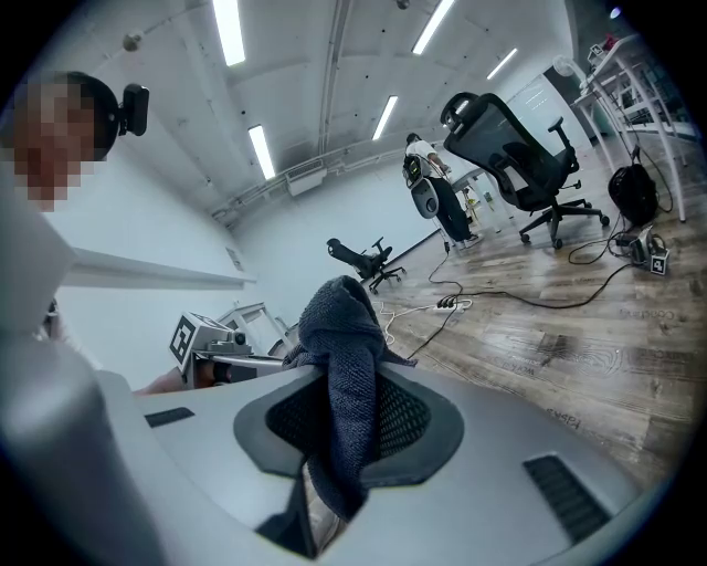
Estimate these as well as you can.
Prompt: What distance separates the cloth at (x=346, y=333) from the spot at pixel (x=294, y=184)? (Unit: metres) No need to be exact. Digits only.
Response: 3.9

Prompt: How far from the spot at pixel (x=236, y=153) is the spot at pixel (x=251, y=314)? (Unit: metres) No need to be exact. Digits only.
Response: 2.7

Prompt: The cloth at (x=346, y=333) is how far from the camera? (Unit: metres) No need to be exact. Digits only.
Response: 0.1

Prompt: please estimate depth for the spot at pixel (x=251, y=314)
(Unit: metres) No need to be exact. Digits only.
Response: 1.5

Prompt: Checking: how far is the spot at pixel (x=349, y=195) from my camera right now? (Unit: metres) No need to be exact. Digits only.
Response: 4.0

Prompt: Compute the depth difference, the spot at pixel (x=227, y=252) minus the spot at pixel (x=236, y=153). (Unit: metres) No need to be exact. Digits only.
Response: 0.8

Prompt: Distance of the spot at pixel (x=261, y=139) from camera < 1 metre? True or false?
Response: False

